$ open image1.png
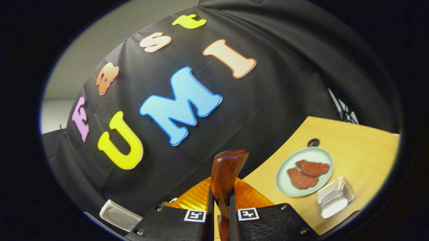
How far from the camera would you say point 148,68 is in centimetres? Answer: 55.8cm.
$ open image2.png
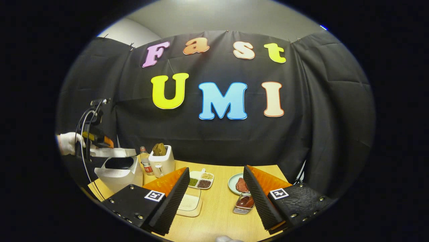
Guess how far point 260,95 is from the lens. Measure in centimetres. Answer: 70.7cm.
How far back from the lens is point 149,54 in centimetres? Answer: 70.6cm.
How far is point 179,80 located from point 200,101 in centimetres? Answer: 26.1cm.
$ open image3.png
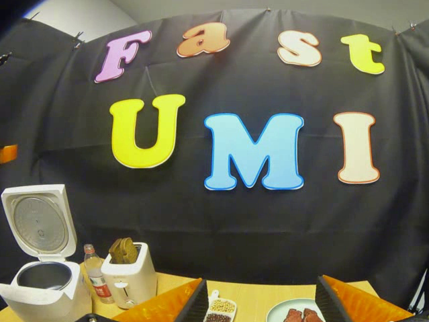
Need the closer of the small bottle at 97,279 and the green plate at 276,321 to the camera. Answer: The green plate.
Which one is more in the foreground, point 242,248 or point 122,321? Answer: Point 122,321.
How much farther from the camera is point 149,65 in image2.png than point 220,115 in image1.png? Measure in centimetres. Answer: 16.9cm.
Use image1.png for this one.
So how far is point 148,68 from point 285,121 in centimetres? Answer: 81.8cm.
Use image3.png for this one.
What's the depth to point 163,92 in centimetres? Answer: 81.8cm.
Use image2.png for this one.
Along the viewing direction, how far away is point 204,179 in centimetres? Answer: 52.3cm.
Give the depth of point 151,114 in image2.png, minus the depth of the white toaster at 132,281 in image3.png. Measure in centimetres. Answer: 34.0cm.
